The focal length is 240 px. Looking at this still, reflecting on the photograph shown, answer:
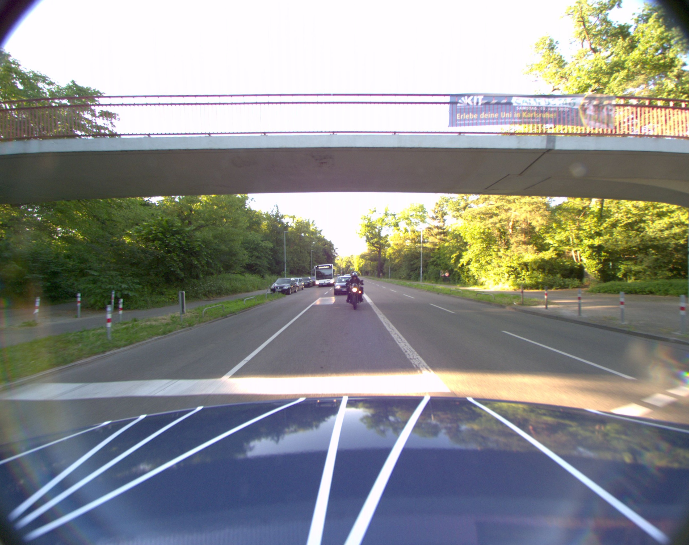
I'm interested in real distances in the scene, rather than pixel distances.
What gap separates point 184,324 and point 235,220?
1234 cm

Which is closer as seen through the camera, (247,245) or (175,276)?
(175,276)

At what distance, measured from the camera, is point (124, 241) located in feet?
38.9

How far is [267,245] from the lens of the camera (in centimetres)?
3203

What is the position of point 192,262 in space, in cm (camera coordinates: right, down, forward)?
(-925, -74, 1461)

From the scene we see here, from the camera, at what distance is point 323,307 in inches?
485

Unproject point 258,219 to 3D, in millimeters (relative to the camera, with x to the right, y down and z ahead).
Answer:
(-16723, -10559, 46282)

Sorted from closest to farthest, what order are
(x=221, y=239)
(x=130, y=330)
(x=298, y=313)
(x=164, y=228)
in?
(x=130, y=330) < (x=298, y=313) < (x=164, y=228) < (x=221, y=239)

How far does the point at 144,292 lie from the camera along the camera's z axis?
11932mm

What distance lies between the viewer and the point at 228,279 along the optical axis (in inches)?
957

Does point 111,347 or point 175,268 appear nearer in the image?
point 111,347

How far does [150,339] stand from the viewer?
664cm

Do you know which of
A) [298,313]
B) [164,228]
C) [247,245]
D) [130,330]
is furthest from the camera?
[247,245]

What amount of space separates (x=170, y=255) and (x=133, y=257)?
197 centimetres

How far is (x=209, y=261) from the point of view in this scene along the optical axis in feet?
49.2

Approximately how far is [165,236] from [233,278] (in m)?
10.3

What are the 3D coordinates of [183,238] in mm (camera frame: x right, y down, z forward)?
(-9927, -2252, 14780)

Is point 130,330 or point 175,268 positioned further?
point 175,268

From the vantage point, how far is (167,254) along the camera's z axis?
13972 mm

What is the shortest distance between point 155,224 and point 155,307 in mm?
5251

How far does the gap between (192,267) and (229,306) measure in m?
3.91

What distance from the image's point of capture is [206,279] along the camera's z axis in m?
16.4

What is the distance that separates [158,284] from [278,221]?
111 ft
